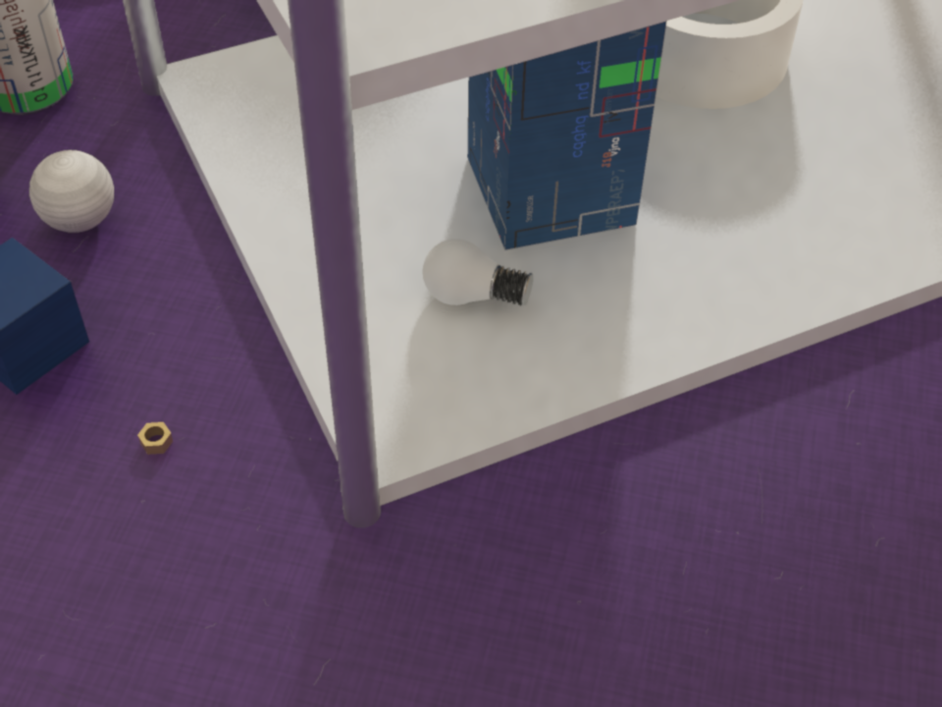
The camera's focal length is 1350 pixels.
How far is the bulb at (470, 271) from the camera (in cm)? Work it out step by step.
True span ~ 5.1 cm
Edges: (423, 271), (532, 273)
Apparent span = sqrt((532 - 423)**2 + (273 - 271)**2) = 109 px
Distance from the camera = focal length * true span / apparent span = 1350 * 5.1 / 109 = 63.2 cm
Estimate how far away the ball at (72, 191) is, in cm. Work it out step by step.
True span ~ 4.0 cm
Edges: (29, 191), (113, 191)
Apparent span = 113 - 29 = 84 px
Distance from the camera = focal length * true span / apparent span = 1350 * 4.0 / 84 = 64.3 cm
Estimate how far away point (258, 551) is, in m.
0.579
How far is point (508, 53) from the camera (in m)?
0.434
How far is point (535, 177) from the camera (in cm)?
64.3
